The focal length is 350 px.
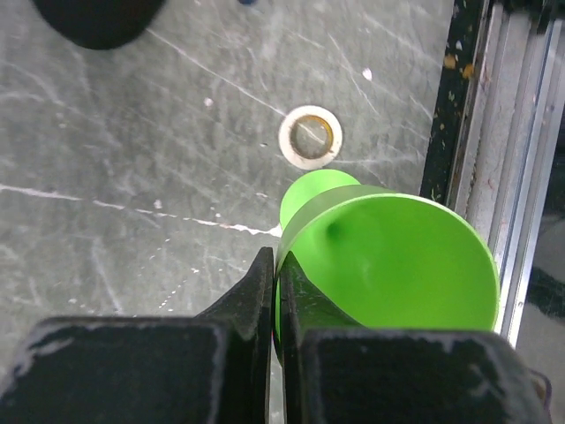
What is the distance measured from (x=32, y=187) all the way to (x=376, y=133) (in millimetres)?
345

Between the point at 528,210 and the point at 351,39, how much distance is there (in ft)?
0.814

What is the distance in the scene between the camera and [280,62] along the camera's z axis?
339 millimetres

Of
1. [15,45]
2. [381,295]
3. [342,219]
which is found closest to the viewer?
[381,295]

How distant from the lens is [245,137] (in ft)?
1.116

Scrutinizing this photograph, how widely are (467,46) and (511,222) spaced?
18.9 cm

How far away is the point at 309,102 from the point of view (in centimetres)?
34.0

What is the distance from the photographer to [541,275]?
1.157 feet

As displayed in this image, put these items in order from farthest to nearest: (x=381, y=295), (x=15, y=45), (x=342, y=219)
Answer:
1. (x=15, y=45)
2. (x=342, y=219)
3. (x=381, y=295)

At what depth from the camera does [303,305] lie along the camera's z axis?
8.5cm

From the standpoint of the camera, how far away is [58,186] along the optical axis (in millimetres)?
338

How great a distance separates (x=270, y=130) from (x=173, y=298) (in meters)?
0.192

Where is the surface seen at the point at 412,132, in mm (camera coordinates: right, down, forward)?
(131, -81, 343)

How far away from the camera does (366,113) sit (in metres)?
0.342

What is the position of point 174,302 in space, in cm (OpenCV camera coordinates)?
(-10.7, 8.8, 34.3)

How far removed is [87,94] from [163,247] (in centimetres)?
16.8

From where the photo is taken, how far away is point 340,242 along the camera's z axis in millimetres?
207

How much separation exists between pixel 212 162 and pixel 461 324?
0.870 ft

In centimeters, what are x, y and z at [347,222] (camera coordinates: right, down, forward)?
(3.9, 0.5, 20.5)

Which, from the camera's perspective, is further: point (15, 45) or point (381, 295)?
point (15, 45)

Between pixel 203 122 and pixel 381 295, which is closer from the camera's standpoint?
pixel 381 295

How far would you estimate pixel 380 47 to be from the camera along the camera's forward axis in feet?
1.117
